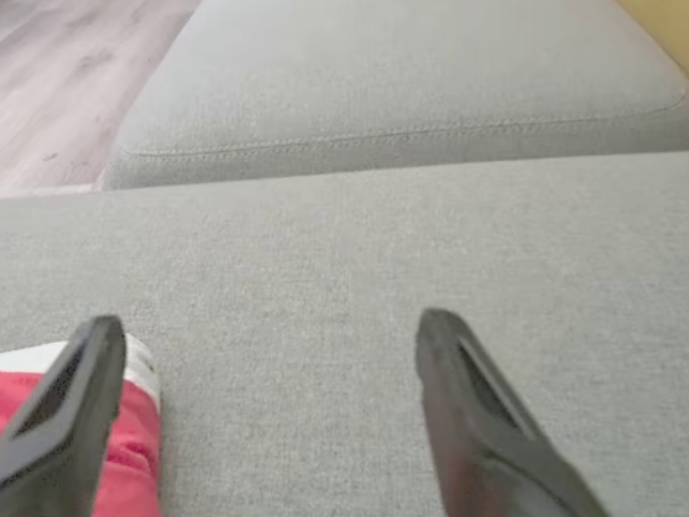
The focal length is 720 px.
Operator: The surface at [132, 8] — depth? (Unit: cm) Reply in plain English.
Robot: In this image, the depth of the surface at [132, 8] is roughly 253.2 cm.
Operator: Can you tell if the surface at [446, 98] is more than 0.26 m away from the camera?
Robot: Yes
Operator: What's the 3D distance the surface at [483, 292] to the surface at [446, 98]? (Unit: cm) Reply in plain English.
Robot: Measured in 3D, the distance from the surface at [483, 292] to the surface at [446, 98] is 33.5 cm.
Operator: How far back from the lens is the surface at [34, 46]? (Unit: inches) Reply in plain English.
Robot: In camera coordinates, the surface at [34, 46] has a depth of 89.7 in.
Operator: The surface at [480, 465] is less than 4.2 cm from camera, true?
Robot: No
